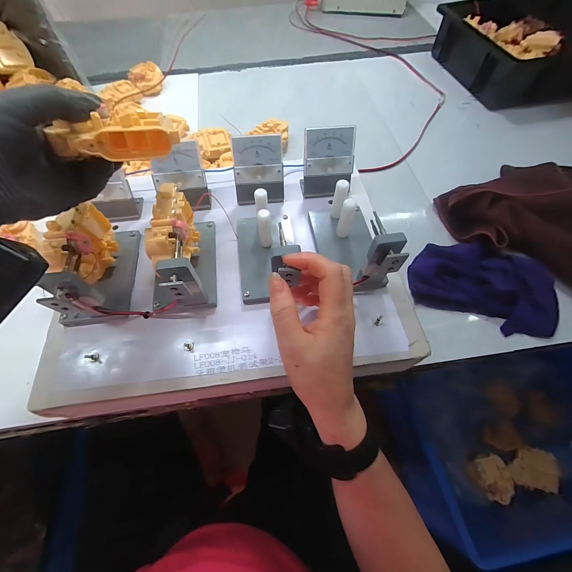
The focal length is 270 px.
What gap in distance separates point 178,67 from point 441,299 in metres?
0.842

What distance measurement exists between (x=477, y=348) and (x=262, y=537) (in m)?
0.369

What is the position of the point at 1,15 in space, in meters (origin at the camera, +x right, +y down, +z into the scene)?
(-0.530, -0.500, 0.487)

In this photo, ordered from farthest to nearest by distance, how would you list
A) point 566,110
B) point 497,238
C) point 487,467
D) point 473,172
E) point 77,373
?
point 487,467
point 566,110
point 473,172
point 497,238
point 77,373

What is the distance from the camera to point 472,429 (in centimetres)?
74.7

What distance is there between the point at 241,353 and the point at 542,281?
16.54 inches

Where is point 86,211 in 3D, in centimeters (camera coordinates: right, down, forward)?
(-21.0, -7.7, 27.5)

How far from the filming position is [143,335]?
0.929ft

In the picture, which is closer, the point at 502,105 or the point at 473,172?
the point at 473,172

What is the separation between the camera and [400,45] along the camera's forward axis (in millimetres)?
787

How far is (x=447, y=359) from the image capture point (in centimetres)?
35.3

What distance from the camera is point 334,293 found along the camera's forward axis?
213mm

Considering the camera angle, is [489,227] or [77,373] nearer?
[77,373]

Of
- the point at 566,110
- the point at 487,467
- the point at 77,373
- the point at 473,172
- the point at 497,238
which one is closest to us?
the point at 77,373

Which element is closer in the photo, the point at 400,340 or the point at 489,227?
the point at 400,340

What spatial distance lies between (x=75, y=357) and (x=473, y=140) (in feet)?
2.564

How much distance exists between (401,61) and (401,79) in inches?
4.84

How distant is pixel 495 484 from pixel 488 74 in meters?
0.968

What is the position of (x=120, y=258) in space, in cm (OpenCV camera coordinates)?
(-20.0, -3.3, 31.6)

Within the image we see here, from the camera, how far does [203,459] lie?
0.858m

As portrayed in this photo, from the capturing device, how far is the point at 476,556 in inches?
19.75

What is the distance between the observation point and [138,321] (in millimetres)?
289

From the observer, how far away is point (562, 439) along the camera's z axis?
2.553ft
